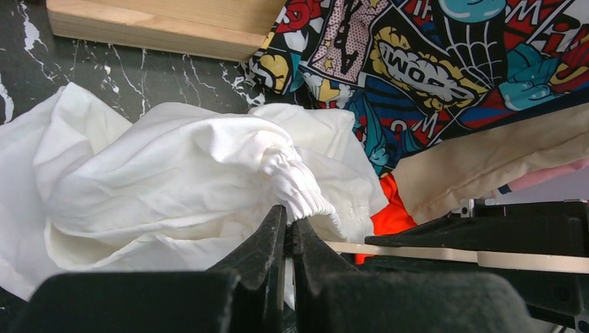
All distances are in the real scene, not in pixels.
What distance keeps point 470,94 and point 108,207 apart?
396mm

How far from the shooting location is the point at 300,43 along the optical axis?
397 mm

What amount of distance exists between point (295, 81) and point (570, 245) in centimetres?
34.6

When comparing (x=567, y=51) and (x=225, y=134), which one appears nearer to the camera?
(x=225, y=134)

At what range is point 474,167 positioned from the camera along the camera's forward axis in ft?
1.626

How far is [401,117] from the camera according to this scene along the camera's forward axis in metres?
0.492

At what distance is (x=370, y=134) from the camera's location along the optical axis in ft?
1.670

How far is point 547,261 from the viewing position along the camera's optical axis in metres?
0.171

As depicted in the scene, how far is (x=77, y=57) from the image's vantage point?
32.6 centimetres

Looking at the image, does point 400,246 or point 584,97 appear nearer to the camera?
point 400,246

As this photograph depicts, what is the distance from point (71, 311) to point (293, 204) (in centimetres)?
10.7

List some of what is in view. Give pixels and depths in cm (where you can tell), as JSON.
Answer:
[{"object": "cream hanger bar", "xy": [459, 258]}, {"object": "shorts", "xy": [155, 189], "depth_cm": 18.7}]

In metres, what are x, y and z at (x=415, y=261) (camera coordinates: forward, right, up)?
(0.213, 0.081, -0.063)

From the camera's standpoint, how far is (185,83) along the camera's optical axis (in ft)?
1.263

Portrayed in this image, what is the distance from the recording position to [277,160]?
0.150 meters

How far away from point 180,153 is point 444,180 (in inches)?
18.29

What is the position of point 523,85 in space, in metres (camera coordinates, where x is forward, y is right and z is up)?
(0.345, 0.247, 0.088)

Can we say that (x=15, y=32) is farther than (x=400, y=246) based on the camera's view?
Yes
